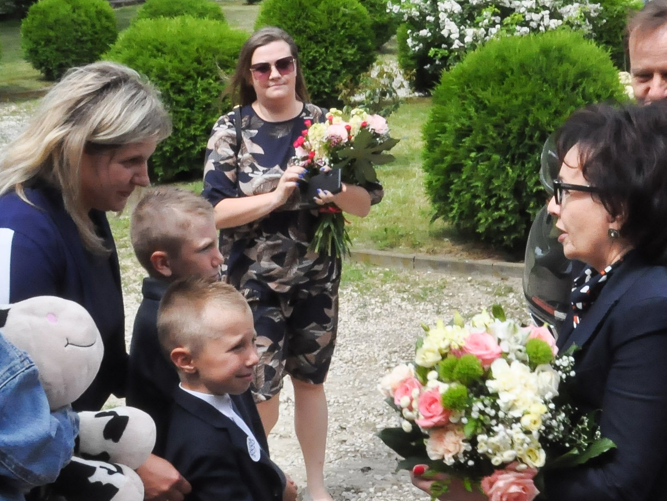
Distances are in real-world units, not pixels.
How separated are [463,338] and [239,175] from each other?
2992 millimetres

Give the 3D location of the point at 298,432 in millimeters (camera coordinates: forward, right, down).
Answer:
(5907, -157, 842)

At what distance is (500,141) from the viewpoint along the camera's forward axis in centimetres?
961

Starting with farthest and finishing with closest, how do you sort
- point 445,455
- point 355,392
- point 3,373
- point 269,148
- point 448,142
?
point 448,142, point 355,392, point 269,148, point 445,455, point 3,373

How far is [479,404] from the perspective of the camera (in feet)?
8.71

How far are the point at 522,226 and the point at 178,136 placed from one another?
4674 millimetres

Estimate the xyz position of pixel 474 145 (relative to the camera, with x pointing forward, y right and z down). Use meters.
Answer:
(9.78, 1.09, -0.80)

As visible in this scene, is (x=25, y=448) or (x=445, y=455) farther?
(x=445, y=455)

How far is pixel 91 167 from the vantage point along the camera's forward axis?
3416 mm

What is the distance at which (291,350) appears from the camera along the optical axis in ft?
18.9

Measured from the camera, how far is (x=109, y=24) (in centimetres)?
2180

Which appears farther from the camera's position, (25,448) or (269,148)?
(269,148)

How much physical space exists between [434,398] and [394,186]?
34.1ft

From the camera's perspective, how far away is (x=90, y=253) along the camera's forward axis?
3420 mm

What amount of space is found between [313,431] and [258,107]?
4.91 feet

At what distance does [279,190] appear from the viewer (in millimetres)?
5454

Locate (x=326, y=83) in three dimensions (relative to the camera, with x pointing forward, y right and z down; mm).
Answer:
(17155, -78, -2212)

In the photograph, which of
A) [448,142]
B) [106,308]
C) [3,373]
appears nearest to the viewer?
[3,373]

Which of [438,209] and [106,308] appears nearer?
[106,308]

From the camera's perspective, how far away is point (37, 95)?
21.5 meters

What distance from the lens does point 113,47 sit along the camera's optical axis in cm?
1415

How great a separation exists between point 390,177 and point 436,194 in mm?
3261

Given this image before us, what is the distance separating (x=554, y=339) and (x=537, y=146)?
671 cm
